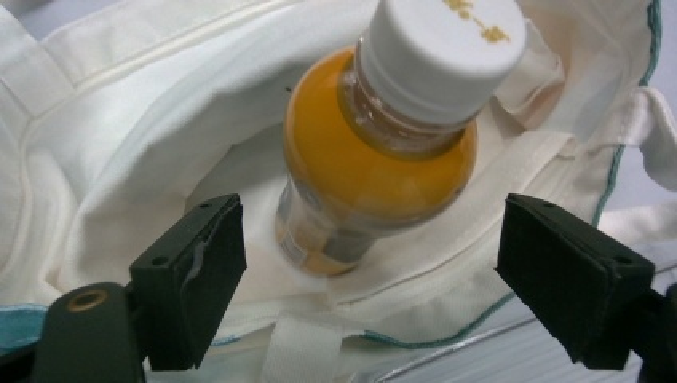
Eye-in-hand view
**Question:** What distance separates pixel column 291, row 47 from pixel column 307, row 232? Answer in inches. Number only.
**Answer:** 3.2

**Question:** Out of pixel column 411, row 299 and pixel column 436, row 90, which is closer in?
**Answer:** pixel column 436, row 90

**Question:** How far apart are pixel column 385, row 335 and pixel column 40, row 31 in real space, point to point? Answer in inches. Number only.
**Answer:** 11.4

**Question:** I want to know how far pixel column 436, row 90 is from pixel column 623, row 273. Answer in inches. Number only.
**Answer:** 1.9

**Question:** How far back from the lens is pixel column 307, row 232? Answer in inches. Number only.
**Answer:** 5.9

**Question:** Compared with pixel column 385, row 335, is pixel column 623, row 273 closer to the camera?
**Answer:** yep

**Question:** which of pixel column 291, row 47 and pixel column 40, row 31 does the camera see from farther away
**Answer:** pixel column 40, row 31

